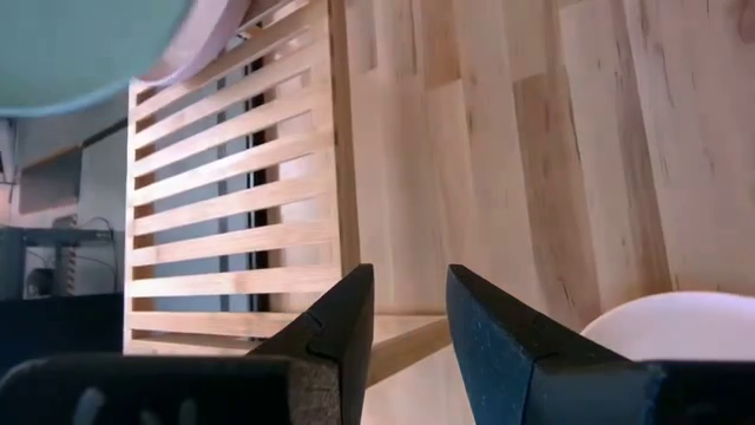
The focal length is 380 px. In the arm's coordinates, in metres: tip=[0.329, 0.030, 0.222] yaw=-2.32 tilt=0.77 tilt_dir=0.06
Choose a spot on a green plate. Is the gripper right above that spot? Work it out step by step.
Green plate: pixel (79, 45)
Going straight down, the gripper lands at: (566, 277)
Offset right in the image ≈ -0.247 m
Offset up in the image ≈ 0.155 m
Image right, in the arm's axes = (cos(yaw), sin(yaw)) = (cos(-2.32), sin(-2.32)) = (-0.681, -0.732)
Image up, in the arm's axes = (-sin(yaw), cos(yaw)) = (0.732, -0.681)
Move = offset right × image right + offset up × image up = -0.247 × (-0.681, -0.732) + 0.155 × (0.732, -0.681) = (0.282, 0.075) m
New position = tip + move = (0.329, 0.030) + (0.282, 0.075) = (0.611, 0.105) m
Length of the move = √(0.282² + 0.075²) = 0.292 m
Lined up (within 0.02 m)? 0.292 ≥ 0.02, so no
